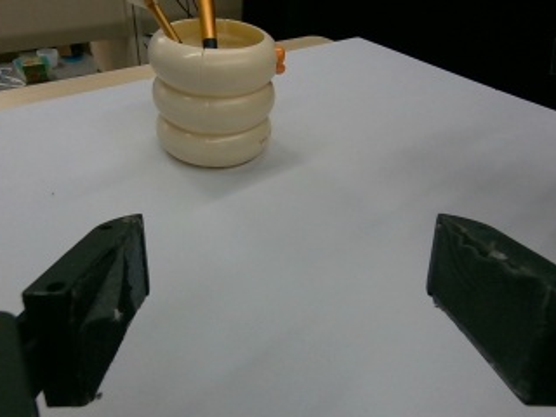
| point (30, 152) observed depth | 31.4cm |
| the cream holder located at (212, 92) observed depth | 27.4cm |
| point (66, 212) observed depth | 26.3cm |
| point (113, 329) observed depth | 7.3cm |
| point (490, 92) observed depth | 52.6cm |
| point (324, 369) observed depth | 20.0cm |
